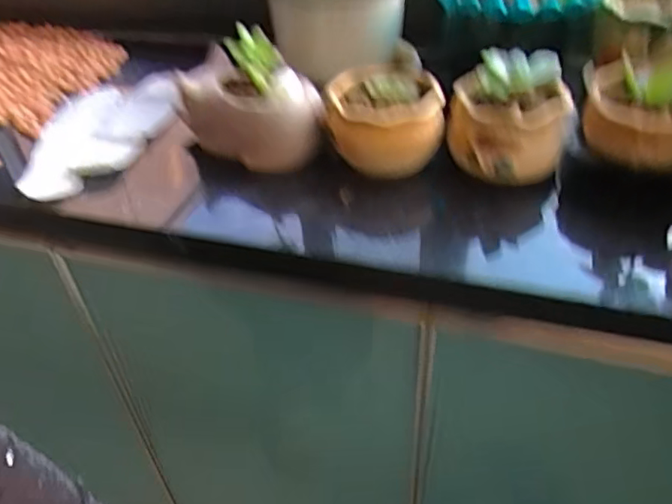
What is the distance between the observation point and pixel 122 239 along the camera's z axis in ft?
1.668

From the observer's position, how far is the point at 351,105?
49.1 centimetres

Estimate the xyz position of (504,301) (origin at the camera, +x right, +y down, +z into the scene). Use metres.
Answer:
(0.122, 0.036, 0.431)

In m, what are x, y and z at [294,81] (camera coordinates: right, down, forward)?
(-0.037, -0.151, 0.525)

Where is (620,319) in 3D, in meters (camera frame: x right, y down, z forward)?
(0.193, 0.046, 0.406)

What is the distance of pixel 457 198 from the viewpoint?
0.536 meters

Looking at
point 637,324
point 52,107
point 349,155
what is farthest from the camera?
point 52,107

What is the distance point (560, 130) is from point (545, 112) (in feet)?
0.078

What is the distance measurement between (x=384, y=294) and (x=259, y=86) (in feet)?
0.694

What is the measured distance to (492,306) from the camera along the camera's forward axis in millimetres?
437

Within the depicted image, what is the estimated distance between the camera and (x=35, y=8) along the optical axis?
2.734 feet

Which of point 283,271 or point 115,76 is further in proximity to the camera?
point 115,76

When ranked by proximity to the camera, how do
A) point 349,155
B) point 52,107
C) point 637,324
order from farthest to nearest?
point 52,107, point 349,155, point 637,324

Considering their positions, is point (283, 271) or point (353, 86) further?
point (353, 86)

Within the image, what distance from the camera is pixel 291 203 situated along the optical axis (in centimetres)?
57.7

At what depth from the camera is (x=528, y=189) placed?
1.711 feet

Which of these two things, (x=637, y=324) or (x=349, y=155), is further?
(x=349, y=155)

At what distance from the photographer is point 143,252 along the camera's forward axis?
515mm

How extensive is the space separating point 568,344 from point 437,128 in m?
0.202

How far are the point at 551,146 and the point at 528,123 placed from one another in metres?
0.033

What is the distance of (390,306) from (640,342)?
7.14 inches

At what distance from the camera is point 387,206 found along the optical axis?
0.550 meters
